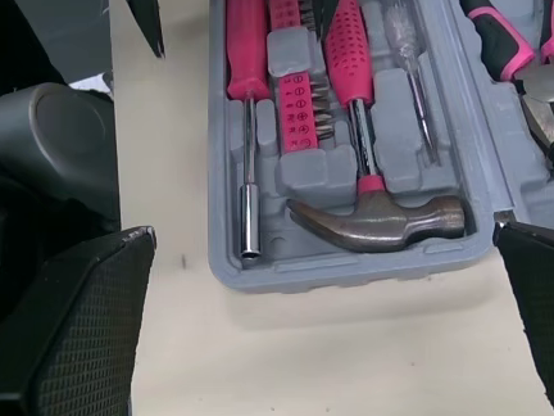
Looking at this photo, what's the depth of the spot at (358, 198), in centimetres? Around 22.9 centimetres.
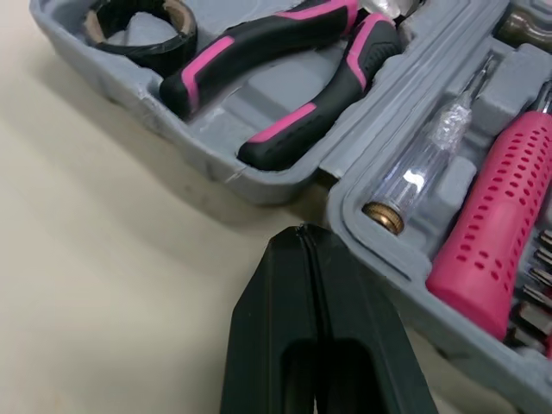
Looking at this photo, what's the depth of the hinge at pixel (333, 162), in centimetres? Around 9.9 centimetres.
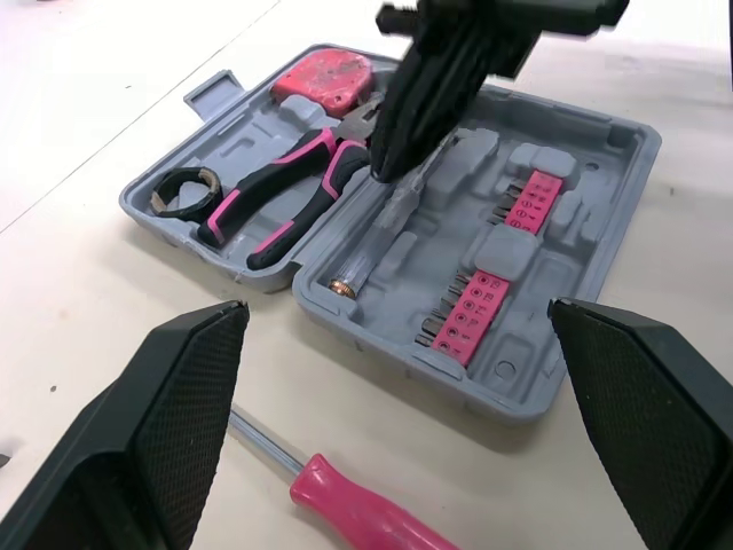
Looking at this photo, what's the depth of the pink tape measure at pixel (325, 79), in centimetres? Around 31.6 centimetres.
